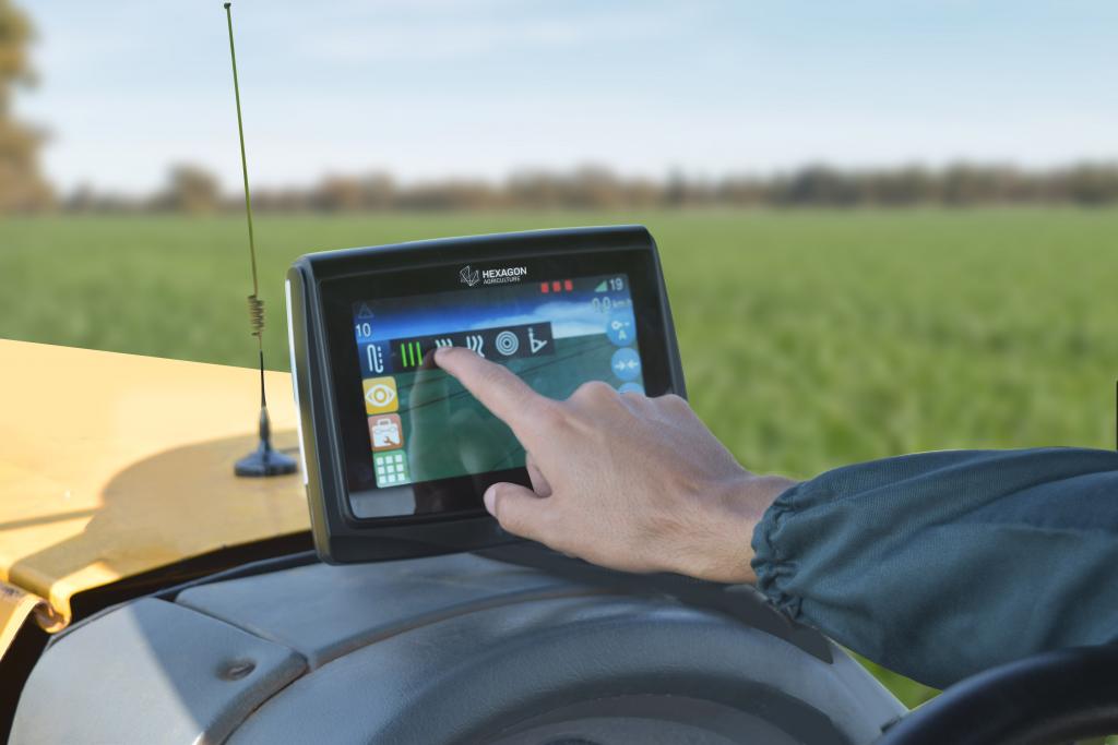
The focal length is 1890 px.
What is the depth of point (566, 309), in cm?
99.3
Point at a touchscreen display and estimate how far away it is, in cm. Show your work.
Location: (497, 332)
Edges: (367, 419), (631, 300)
Size in pixels = √((631 - 367)² + (419 - 300)²) = 290 px
Physical size ≈ 14.9 cm
Depth = focal length × physical size / size in pixels = 1890 × 14.9 / 290 = 97.1 cm
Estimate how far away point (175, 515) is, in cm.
107.3
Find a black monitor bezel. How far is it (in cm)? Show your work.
Location: (426, 277)
Edges: (309, 475), (638, 227)
Size in pixels = √((638 - 309)² + (475 - 227)²) = 412 px
Physical size ≈ 21.1 cm
Depth = focal length × physical size / size in pixels = 1890 × 21.1 / 412 = 96.8 cm
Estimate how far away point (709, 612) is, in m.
0.959
